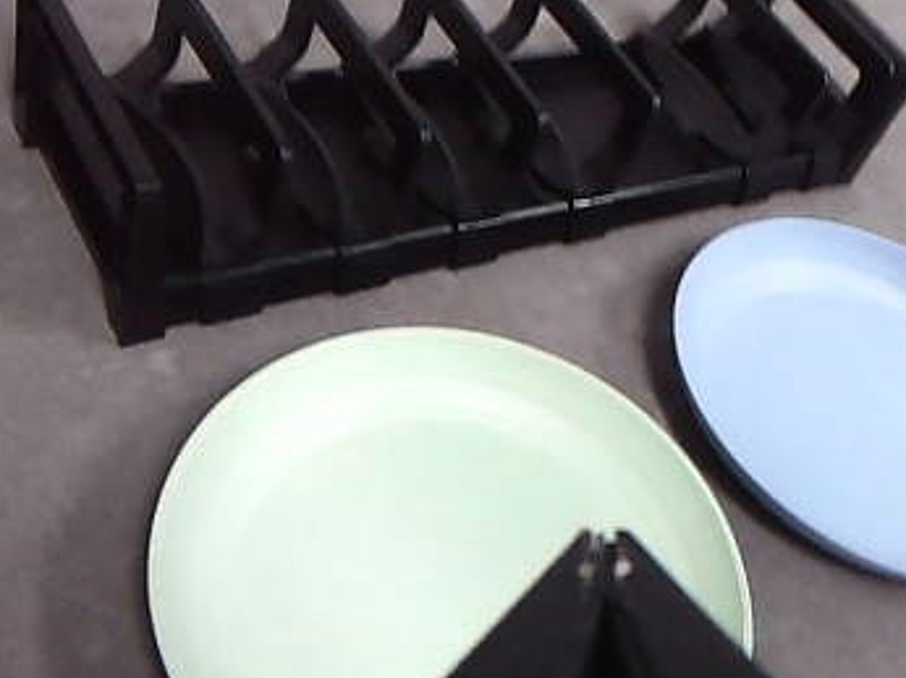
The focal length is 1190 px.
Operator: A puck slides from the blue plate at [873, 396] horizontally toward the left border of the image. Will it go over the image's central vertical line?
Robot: yes
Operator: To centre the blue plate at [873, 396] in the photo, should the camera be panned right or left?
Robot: right
